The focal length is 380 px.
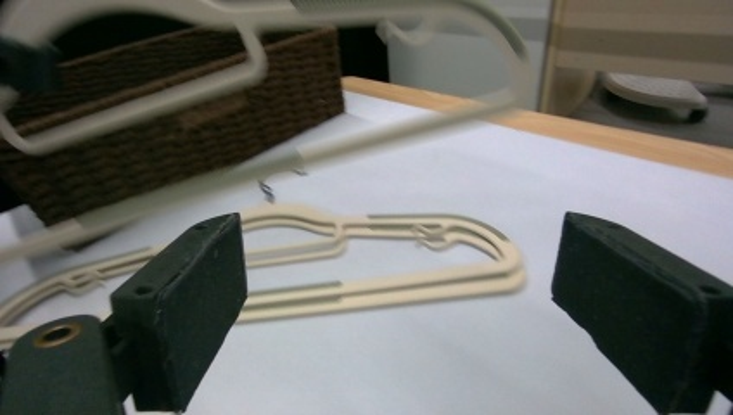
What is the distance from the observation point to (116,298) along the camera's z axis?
60mm

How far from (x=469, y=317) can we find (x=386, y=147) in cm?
24.4

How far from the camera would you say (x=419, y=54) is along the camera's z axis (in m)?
1.620

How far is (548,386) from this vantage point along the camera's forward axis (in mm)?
208

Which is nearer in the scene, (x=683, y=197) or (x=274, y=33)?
(x=683, y=197)

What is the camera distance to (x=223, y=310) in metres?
0.083

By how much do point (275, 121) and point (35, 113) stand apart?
1.084 ft

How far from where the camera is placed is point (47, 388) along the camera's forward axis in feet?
0.158

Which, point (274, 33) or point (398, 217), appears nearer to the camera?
point (398, 217)

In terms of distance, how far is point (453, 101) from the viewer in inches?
22.41

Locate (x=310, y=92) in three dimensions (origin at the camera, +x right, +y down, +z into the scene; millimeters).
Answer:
(-71, -151, 489)

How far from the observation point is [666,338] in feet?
0.218

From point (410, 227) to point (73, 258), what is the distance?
1.060 ft

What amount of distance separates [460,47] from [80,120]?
4.746 ft

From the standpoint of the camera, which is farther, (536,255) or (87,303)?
(87,303)

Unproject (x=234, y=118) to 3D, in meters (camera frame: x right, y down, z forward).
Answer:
(-0.150, -0.103, 0.429)

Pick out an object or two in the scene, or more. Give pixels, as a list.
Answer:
- raised hanger (260, 52)

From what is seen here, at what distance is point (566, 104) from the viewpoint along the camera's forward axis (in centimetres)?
159.8
